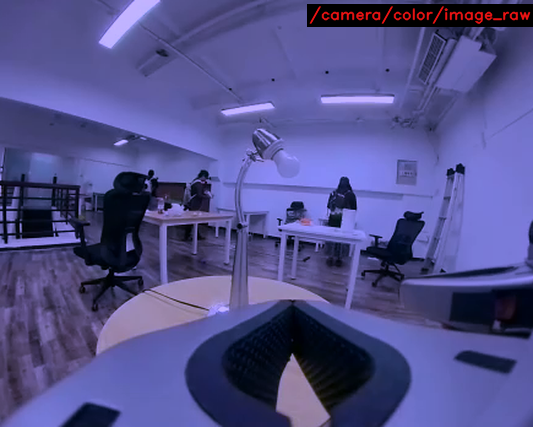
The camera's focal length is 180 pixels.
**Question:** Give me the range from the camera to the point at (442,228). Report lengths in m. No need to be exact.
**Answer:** 2.4 meters

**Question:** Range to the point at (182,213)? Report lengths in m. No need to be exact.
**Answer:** 2.3 meters

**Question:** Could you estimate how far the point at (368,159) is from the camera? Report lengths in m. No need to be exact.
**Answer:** 3.7 meters

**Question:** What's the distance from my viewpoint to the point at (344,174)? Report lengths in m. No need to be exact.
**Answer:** 4.0 meters

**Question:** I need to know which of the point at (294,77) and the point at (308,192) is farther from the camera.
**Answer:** the point at (308,192)

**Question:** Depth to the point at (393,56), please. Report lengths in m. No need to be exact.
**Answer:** 1.9 meters

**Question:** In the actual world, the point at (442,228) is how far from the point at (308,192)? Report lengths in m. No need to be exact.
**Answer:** 3.0 meters

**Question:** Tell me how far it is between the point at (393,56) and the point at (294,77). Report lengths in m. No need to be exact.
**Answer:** 1.8 meters

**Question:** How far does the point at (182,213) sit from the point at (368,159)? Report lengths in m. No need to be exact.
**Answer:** 3.9 meters

